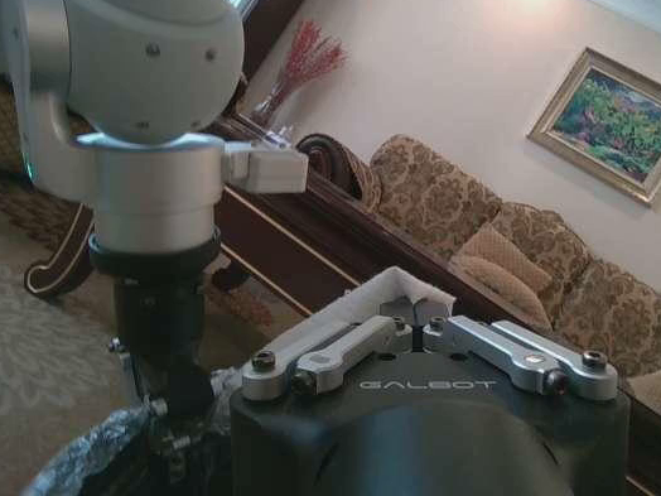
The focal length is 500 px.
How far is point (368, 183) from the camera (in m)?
2.458
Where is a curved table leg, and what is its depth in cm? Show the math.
Location: (54, 275)
Opposite edges: (57, 248), (89, 275)
Apparent size = sqrt((89 - 57)^2 + (275 - 248)^2) = 42 px
True size ≈ 8.2 cm
Distance = focal length * true size / apparent size = 500 * 8.2 / 42 = 97.6 cm
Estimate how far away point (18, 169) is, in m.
1.370
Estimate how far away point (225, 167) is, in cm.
27.9
